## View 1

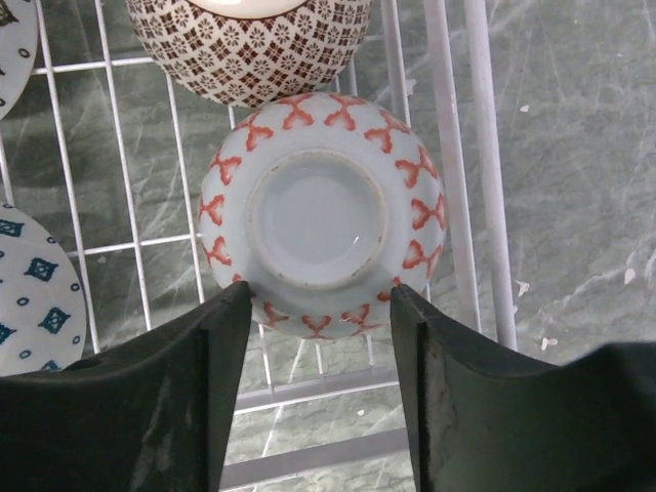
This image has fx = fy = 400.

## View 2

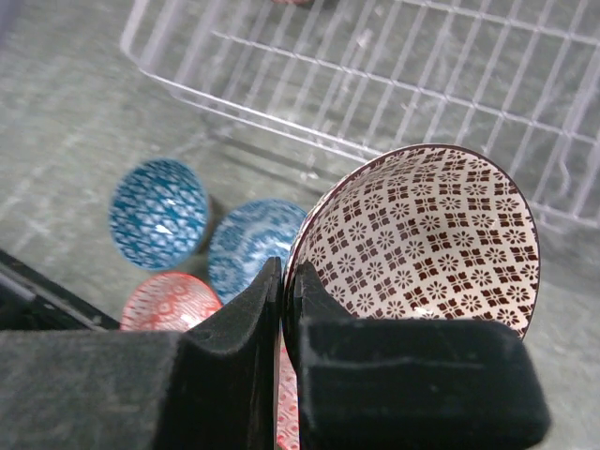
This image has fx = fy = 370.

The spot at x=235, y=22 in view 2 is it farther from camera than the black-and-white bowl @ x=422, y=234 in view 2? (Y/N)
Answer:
Y
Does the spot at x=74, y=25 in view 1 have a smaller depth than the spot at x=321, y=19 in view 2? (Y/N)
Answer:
Y
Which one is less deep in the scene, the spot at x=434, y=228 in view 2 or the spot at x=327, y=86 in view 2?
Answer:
The spot at x=434, y=228 in view 2
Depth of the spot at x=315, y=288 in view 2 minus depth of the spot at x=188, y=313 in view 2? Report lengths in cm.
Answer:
About -29.8 centimetres
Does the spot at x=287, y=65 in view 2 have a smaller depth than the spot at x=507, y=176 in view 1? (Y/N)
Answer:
N
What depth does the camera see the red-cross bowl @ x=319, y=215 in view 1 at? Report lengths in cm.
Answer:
About 14.5 centimetres
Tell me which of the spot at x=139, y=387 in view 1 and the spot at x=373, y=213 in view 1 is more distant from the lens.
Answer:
The spot at x=373, y=213 in view 1
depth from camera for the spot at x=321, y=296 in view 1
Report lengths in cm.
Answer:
About 14.7 centimetres
